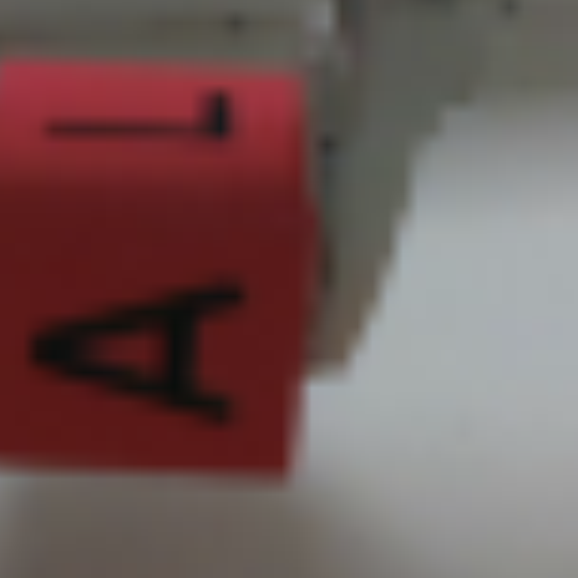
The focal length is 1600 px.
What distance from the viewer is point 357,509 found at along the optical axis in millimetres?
214

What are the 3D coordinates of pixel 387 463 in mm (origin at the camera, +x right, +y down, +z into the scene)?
(13, 24, 219)

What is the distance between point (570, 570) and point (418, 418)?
0.030 m

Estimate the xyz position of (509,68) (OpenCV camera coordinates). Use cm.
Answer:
(3.7, -3.8, 27.6)

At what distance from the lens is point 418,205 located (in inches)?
9.94

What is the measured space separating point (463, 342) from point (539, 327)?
0.012 meters

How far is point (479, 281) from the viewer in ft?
0.796

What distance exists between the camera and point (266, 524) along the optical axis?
21.2 centimetres

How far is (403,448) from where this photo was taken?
0.221 m

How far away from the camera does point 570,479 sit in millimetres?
219

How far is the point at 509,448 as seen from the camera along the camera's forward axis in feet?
0.728

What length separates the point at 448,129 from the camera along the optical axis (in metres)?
0.265

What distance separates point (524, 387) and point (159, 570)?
5.9cm

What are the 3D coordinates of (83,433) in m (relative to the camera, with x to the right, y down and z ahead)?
(-0.024, 0.017, 0.184)

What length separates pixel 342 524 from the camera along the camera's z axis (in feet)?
0.696
